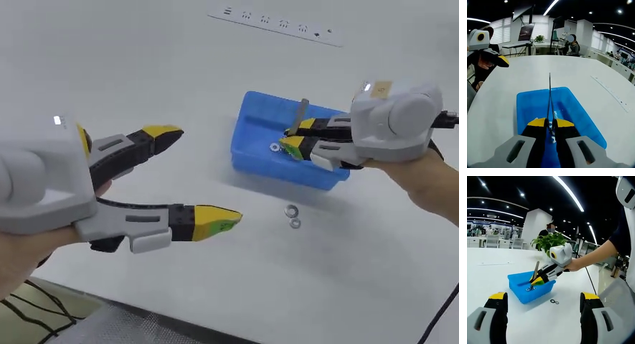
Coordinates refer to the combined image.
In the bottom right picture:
- distance from camera to the potted plant near (547, 242): 28.8 in
- the spot at (587, 240) camera distance: 201.1 in
- the spot at (492, 224) observed depth: 148.4 in
- camera range gap the spot at (578, 211) over the spot at (553, 290): 99.0 in
- the spot at (526, 269) depth from viewpoint: 18.4 in
- the spot at (508, 283) distance to camera: 10.5 in
